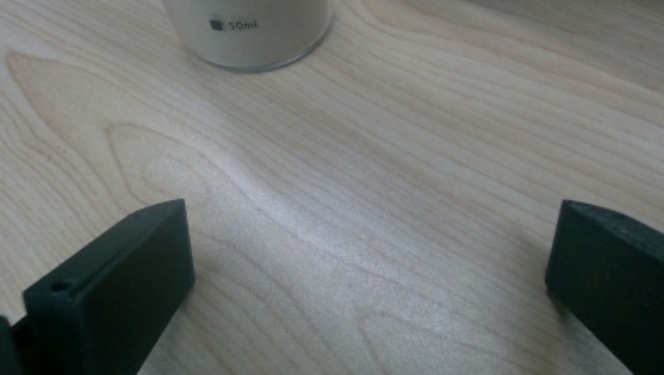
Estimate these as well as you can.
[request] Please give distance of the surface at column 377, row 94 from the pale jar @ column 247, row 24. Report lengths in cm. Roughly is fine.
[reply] 5cm.
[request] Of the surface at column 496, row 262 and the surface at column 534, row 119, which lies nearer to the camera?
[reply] The surface at column 496, row 262.
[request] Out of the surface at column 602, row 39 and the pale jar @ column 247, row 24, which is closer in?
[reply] The pale jar @ column 247, row 24.
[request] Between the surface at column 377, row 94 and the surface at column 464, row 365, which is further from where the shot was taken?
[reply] The surface at column 377, row 94.
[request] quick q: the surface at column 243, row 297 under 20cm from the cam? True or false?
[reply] True.
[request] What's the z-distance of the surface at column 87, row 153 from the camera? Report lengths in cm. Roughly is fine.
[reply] 12cm.
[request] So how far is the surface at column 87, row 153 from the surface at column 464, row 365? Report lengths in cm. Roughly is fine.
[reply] 13cm.
